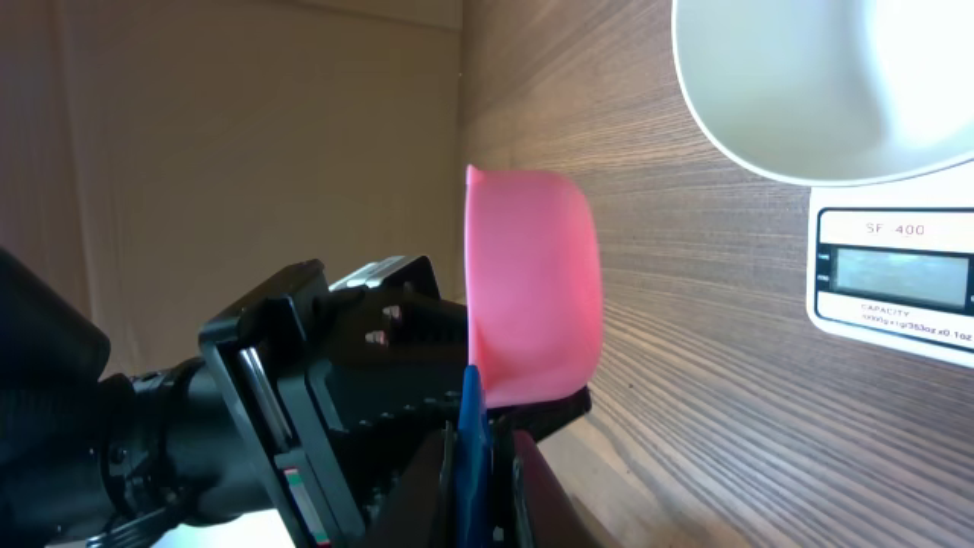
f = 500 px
Jaw opening for the scoop at pixel (528, 230)?

about 35 mm

The scoop at pixel (528, 230), length end to end?

about 61 mm

Using depth, how far is the white bowl at pixel (827, 82) from the scoop at pixel (528, 230)?

about 170 mm

